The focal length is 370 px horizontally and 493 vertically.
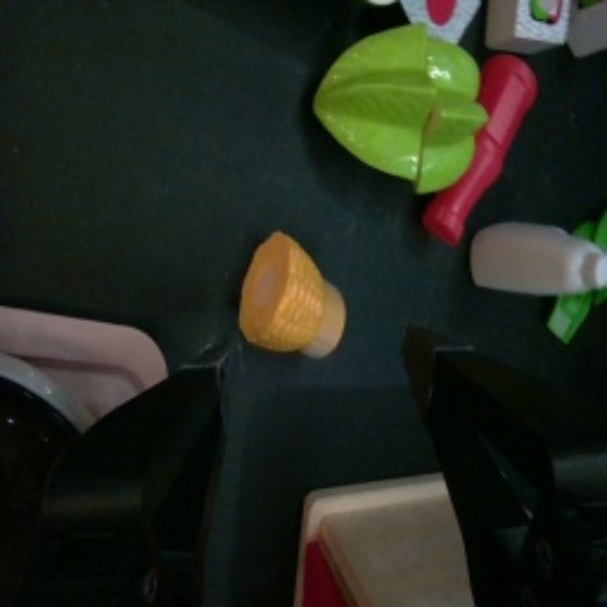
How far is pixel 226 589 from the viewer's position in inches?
7.94

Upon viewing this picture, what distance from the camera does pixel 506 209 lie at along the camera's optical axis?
237mm

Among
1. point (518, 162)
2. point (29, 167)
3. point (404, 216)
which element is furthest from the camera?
point (518, 162)

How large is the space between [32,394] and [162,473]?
77 millimetres

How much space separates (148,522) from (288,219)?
131 mm

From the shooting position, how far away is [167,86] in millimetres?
156

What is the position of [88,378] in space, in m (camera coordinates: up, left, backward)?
(-0.021, 0.092, -0.158)

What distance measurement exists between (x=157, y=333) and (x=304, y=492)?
10.5cm

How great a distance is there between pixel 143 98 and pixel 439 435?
0.493ft

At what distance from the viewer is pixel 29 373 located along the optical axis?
0.128 m

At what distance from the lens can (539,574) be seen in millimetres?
78

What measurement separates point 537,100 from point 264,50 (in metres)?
0.177

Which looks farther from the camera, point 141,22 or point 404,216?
point 404,216

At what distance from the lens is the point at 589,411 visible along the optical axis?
8.1 centimetres

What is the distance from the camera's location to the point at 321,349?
174mm

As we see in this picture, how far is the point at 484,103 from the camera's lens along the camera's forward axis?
7.60 inches

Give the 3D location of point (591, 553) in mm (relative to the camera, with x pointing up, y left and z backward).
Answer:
(-32, -51, -66)

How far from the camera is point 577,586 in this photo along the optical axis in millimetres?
67

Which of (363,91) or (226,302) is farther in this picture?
(226,302)

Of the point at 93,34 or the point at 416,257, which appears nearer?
the point at 93,34

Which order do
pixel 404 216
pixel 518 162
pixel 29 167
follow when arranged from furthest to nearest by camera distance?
pixel 518 162 → pixel 404 216 → pixel 29 167

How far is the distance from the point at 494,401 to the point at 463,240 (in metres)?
0.156

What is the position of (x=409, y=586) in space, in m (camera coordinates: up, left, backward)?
(-0.096, -0.049, -0.173)
